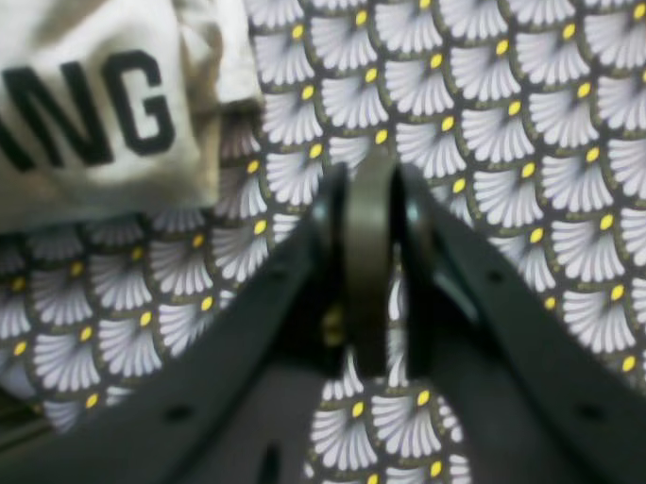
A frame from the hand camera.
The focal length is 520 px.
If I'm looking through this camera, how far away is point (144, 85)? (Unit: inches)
Roughly 7.9in.

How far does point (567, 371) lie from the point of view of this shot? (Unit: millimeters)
The camera is 62mm from point (567, 371).

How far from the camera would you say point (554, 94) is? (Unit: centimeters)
The depth is 19.3cm.

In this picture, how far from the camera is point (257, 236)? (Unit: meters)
It's about 0.212m away.

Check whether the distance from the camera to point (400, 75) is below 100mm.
no

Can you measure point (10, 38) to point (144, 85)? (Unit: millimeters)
About 47mm.

